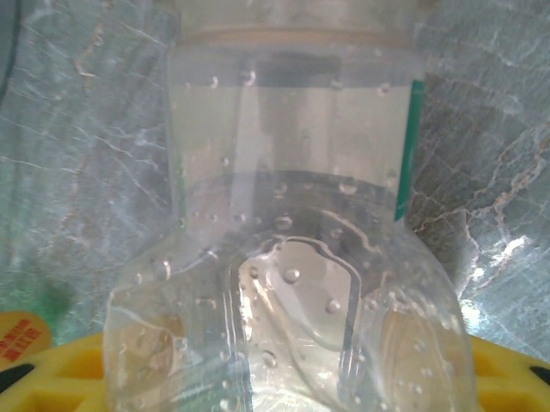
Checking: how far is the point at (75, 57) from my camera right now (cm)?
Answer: 13.2
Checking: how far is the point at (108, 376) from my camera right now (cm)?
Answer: 6.1
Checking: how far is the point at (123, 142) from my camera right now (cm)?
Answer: 13.4
